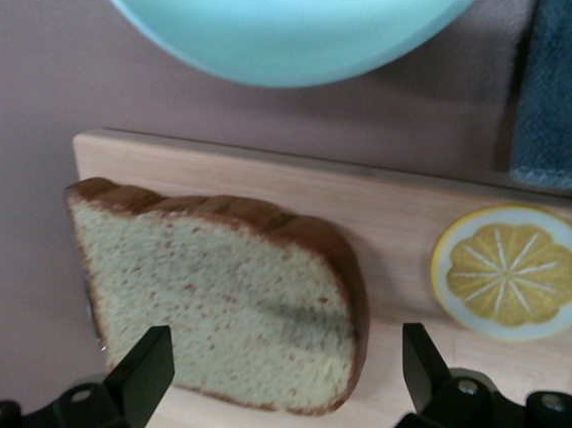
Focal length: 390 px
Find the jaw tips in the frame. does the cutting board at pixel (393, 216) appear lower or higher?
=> higher
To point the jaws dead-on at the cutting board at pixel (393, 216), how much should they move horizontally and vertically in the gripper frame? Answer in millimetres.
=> right 43 / up 49
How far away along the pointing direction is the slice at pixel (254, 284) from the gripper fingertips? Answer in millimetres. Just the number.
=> 7
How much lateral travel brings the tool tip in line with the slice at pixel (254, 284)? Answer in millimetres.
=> left 15
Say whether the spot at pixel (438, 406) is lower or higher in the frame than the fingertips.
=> lower
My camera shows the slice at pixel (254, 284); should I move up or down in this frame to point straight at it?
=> up
